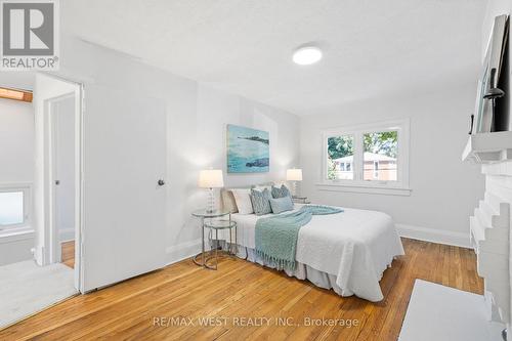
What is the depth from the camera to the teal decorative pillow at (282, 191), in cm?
380.5
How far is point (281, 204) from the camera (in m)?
3.471
